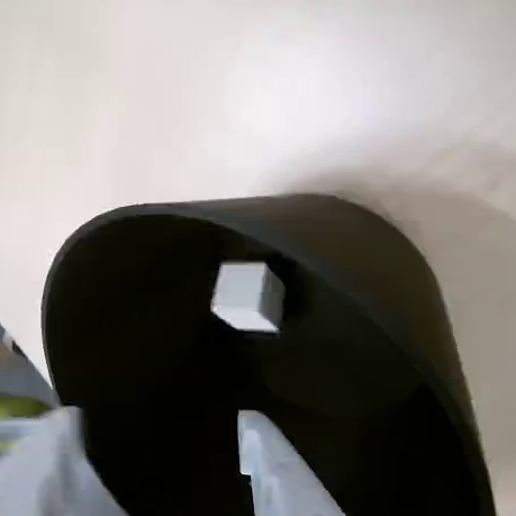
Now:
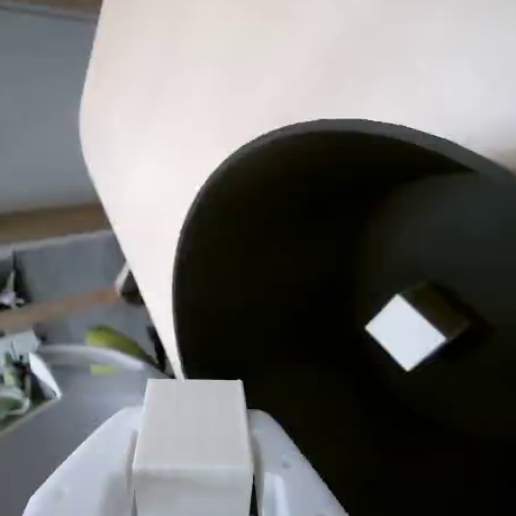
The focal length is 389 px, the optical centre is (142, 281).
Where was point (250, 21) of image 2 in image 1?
[87, 70]
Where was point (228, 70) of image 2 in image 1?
[79, 115]
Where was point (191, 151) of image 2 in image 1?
[63, 192]
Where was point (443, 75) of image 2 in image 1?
[259, 108]
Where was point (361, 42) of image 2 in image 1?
[188, 85]
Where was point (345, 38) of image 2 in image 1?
[174, 83]
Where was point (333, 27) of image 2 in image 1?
[162, 73]
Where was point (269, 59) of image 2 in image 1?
[113, 103]
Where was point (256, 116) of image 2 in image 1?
[115, 155]
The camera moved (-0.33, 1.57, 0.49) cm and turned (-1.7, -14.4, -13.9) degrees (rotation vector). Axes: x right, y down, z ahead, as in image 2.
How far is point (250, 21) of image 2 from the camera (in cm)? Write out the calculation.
In image 1: (87, 70)
Lens distortion: small
With the camera's turn undone = (87, 70) rotated by (1.7, 14.4, 13.9) degrees = (240, 57)
Shift in y = 57 - 21 = 36 px
Pixels from centre = 57 - 281 = -224 px
Depth = (focal length * move down - pixels from centre * move ahead) / shift = (389 * 1.57 - (-224) * 0.49) / 36 = (610.73 - (-109.76)) / 36 = 720.49 / 36 = 20.0 cm
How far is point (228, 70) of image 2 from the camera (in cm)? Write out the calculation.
In image 1: (79, 115)
Lens distortion: small
With the camera's turn undone = (79, 115) rotated by (1.7, 14.4, 13.9) degrees = (220, 102)
Shift in y = 102 - 70 = 32 px
Pixels from centre = 102 - 281 = -179 px
Depth = (focal length * move down - pixels from centre * move ahead) / shift = (389 * 1.57 - (-179) * 0.49) / 32 = (610.73 - (-87.71)) / 32 = 698.44 / 32 = 21.8 cm
